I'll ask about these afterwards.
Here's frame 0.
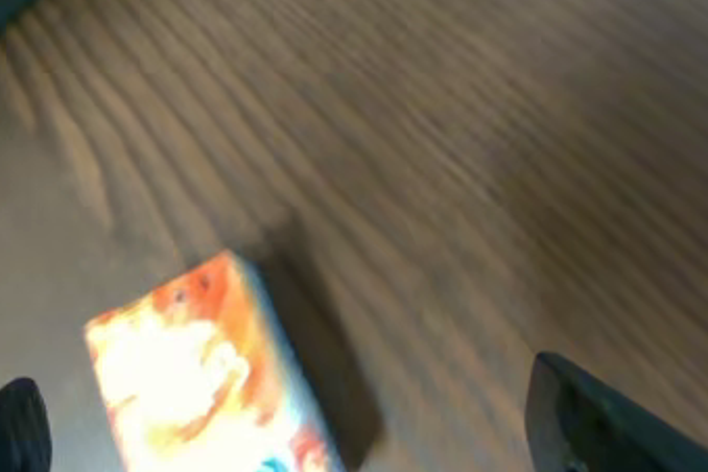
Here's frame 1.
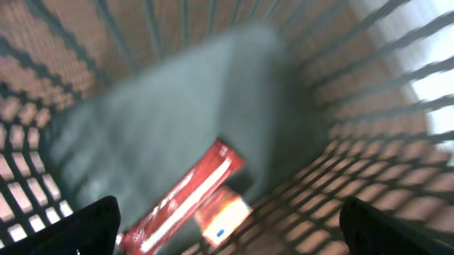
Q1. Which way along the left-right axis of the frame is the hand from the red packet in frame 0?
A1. Right.

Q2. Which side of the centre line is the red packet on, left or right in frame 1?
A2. Left.

